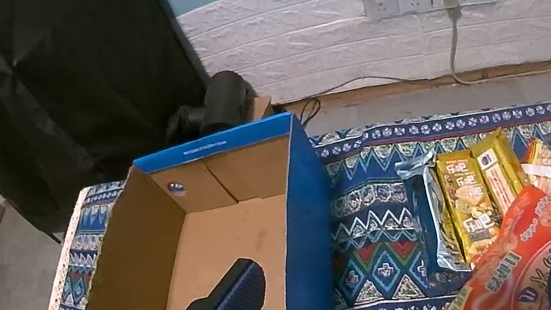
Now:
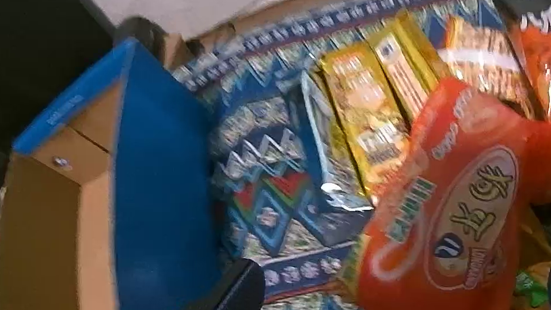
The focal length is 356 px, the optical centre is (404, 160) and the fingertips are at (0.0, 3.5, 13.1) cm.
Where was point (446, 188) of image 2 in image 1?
[528, 259]
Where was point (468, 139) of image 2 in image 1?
[544, 229]
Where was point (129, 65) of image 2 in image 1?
[290, 132]
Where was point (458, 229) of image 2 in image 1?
[535, 285]
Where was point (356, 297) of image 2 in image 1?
out of view
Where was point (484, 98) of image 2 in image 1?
out of view
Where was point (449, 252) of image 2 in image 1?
[528, 298]
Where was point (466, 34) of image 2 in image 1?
[543, 154]
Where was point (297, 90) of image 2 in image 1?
[415, 180]
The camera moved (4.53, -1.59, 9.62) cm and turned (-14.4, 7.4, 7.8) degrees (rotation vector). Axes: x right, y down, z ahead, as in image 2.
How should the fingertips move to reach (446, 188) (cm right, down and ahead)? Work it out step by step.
Same point in image 1: (528, 259)
Lens distortion: too large to triangulate
Depth ≈ 16.4 cm
Right of the camera = (x - centre x) * depth / focal length = (446 - 404) * 16.4 / 356 = 1.9 cm
Down from the camera = (y - centre y) * depth / focal length = (188 - 160) * 16.4 / 356 = 1.3 cm
Offset = (right, down, depth) - fingertips = (1.9, 1.3, 16.4) - (0.0, 3.5, 13.1) = (1.9, -2.2, 3.3) cm
Between the fingers? no
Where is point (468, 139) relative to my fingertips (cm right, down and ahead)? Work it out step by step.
Same point in image 1: (544, 229)
Lens distortion: too large to triangulate
Depth ≈ 16.7 cm
Right of the camera = (x - centre x) * depth / focal length = (468 - 404) * 16.7 / 356 = 3.0 cm
Down from the camera = (y - centre y) * depth / focal length = (139 - 160) * 16.7 / 356 = -1.0 cm
Offset = (right, down, depth) - fingertips = (3.0, -1.0, 16.7) - (0.0, 3.5, 13.1) = (3.0, -4.5, 3.6) cm
Between the fingers? no
